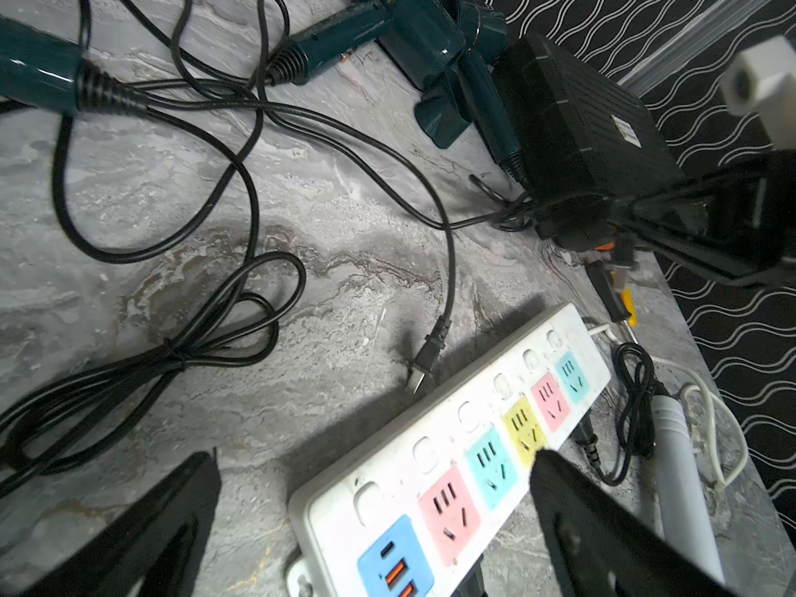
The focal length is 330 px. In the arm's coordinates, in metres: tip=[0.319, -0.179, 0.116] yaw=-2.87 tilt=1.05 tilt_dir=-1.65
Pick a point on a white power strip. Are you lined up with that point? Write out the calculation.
White power strip: pixel (449, 465)
Where the gripper would land if it went straight down: (274, 469)
Offset right in the picture ≈ 0.093 m
Offset up in the picture ≈ 0.002 m
Picture right, in the arm's axes = (cos(yaw), sin(yaw)) = (cos(-2.87), sin(-2.87)) = (-0.963, -0.268)
Picture up, in the arm's axes = (-sin(yaw), cos(yaw)) = (0.268, -0.963)
Move = offset right × picture right + offset up × picture up = 0.093 × (-0.963, -0.268) + 0.002 × (0.268, -0.963) = (-0.089, -0.027) m
New position = tip + move = (0.319, -0.179) + (-0.089, -0.027) = (0.230, -0.206) m
Length of the move = √((-0.089)² + (-0.027)²) = 0.093 m
Lined up (within 0.02 m)? 0.093 ≥ 0.02, so no
